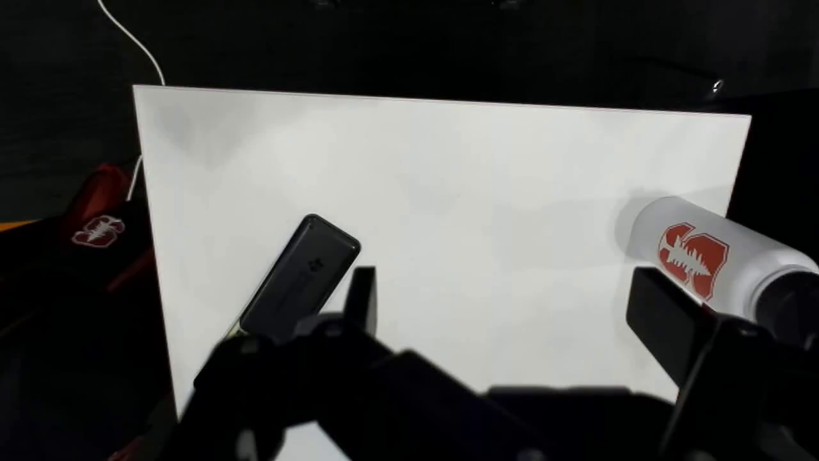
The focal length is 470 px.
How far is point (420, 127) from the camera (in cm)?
57.5
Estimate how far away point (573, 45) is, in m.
1.321
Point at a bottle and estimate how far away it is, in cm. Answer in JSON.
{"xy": [694, 256], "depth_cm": 51.6}
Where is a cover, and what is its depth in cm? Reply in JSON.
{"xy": [301, 278], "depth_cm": 62.6}
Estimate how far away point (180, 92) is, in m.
0.553
